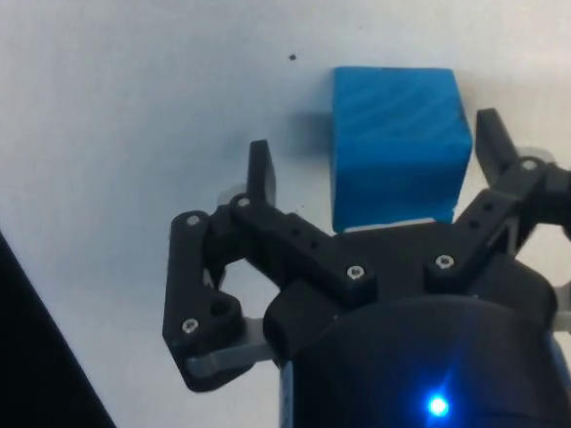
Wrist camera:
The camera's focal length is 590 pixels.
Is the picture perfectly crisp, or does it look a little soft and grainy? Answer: The picture looks a little soft and grainy.
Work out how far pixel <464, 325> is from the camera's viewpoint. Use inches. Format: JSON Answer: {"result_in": 4.4}
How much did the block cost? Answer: Can't tell from the photo
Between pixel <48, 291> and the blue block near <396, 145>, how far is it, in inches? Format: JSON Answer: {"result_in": 9.9}
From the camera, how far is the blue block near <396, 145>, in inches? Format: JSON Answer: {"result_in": 8.6}
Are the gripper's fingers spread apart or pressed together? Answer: Spread apart
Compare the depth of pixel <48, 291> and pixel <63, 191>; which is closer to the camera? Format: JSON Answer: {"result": "pixel <63, 191>"}
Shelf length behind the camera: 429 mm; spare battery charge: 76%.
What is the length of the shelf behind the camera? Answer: The shelf behind the camera is 429 mm long.
